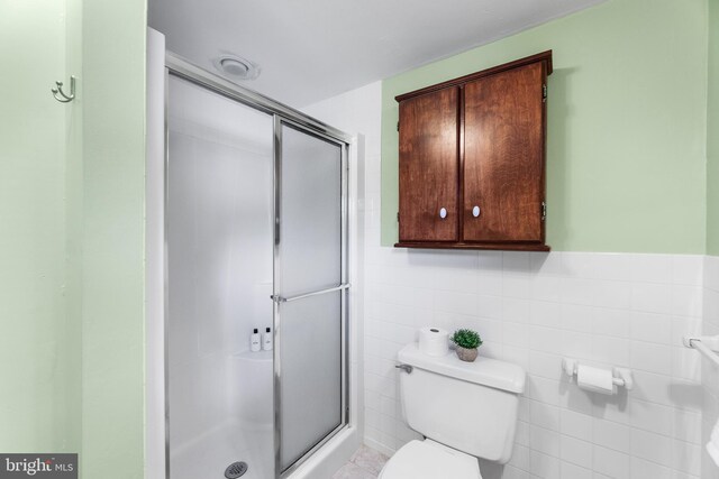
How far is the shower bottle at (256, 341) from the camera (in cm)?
204.5
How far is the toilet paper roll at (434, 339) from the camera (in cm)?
136.3
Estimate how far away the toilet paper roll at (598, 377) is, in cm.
107.4
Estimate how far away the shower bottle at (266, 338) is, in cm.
206.8
